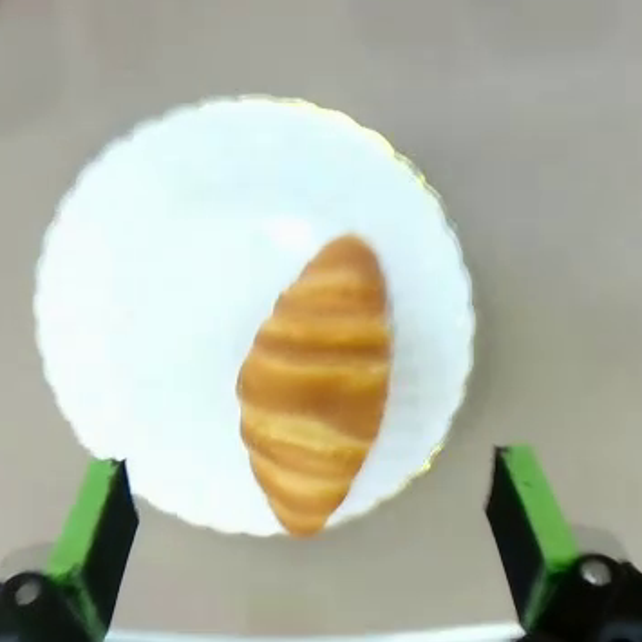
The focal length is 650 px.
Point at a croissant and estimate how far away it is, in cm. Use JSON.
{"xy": [319, 382], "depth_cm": 27.5}
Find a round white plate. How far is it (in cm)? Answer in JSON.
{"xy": [154, 259], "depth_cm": 31.7}
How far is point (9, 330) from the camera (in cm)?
34.9
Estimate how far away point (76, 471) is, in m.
0.357
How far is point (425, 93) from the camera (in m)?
0.287
